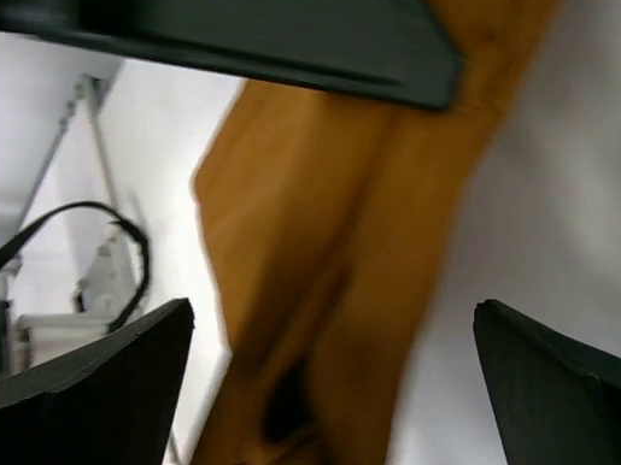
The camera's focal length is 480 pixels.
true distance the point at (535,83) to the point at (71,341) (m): 0.393
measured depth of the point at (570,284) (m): 0.176
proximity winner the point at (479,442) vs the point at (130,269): point at (479,442)
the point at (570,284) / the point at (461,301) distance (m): 0.048
